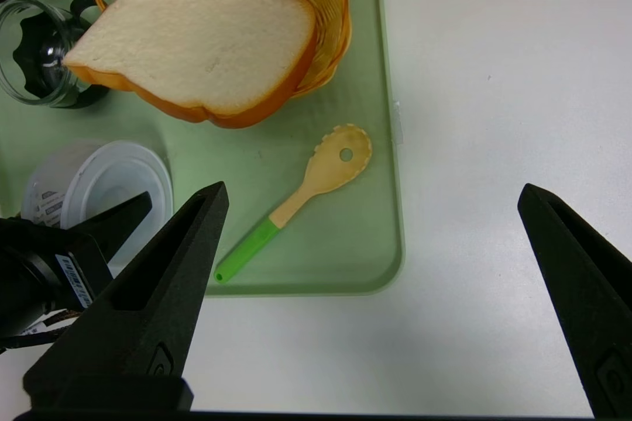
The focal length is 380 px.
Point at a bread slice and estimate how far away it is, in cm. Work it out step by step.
Location: (209, 56)
Endpoints: (65, 64), (310, 64)
Size in pixels = 310 - 65 = 245 px
Actual size ≈ 14.9 cm
Depth = focal length · actual size / size in pixels = 380 · 14.9 / 245 = 23.1 cm
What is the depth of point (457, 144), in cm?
26.8
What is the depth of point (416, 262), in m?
0.287
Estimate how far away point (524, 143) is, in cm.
25.8
